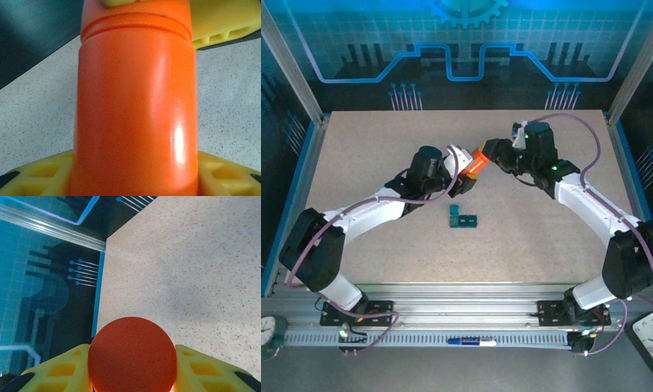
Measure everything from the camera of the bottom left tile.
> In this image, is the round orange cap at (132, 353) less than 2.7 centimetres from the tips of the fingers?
yes
